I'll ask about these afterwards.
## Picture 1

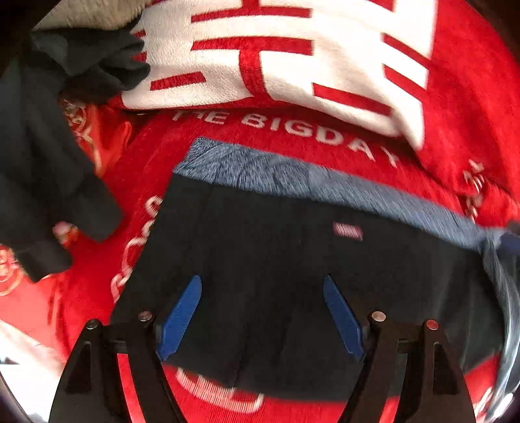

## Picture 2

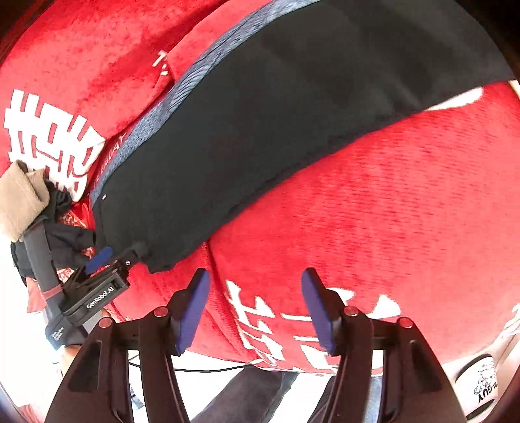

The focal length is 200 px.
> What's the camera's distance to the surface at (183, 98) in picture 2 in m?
Close to 0.184 m.
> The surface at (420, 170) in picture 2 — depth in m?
Around 0.082 m.
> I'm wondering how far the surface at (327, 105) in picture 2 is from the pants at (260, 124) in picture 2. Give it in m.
I get 0.051 m.
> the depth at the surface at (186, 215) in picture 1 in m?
I'd estimate 0.163 m.
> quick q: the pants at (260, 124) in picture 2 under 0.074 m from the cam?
No.
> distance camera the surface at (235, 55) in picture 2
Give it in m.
I'd estimate 0.138 m.
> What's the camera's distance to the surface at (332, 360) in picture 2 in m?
Maybe 0.142 m.
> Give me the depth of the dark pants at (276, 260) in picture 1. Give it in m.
Maybe 0.144 m.
